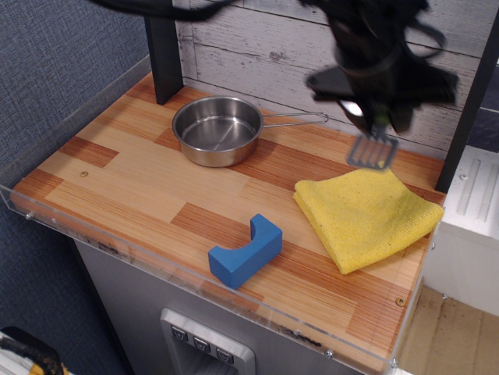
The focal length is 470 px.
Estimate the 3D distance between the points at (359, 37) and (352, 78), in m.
0.054
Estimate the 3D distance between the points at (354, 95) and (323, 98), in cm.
2.5
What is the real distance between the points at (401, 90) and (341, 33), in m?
0.073
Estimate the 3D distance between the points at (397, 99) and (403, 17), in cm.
8.7
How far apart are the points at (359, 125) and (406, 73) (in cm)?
6.5
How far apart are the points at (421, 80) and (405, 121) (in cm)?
4.2
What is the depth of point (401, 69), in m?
0.328
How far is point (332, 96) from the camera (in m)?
0.362
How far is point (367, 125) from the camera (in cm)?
38.2
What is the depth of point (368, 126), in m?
0.385
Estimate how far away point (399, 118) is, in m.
0.352
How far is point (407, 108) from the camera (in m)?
0.335
